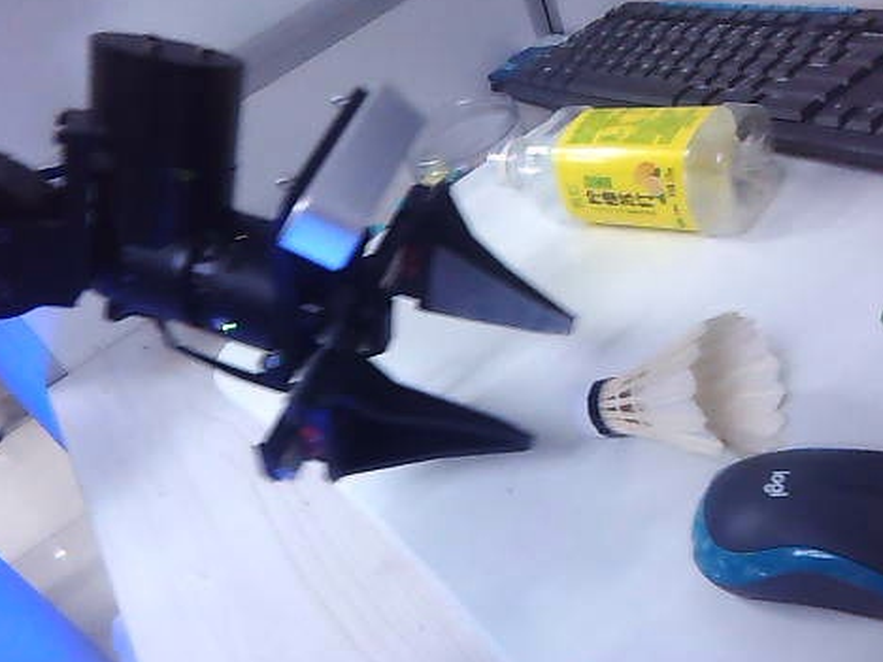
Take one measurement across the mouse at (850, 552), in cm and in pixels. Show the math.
Physical span ~ 5.5 cm
Endpoints: (841, 610), (866, 451)
Span in pixels = sqrt((866 - 841)**2 + (610 - 451)**2) = 161 px
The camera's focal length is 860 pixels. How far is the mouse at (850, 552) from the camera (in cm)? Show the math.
Depth = focal length * physical span / span in pixels = 860 * 5.5 / 161 = 29.4 cm
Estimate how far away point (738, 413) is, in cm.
36.7
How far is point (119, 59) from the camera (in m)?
0.31
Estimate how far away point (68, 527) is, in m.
2.06
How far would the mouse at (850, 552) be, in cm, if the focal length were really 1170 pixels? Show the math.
Depth = focal length * physical span / span in pixels = 1170 * 5.5 / 161 = 40.0 cm
